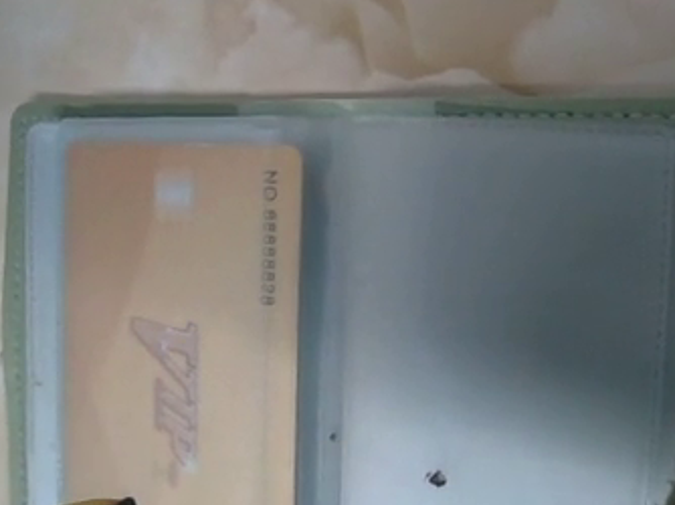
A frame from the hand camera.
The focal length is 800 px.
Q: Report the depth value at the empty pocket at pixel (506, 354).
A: 130 millimetres
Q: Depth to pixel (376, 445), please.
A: 143 millimetres
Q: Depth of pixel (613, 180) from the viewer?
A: 124 millimetres
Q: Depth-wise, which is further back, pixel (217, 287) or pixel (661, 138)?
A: pixel (217, 287)
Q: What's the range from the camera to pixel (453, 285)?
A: 135 millimetres
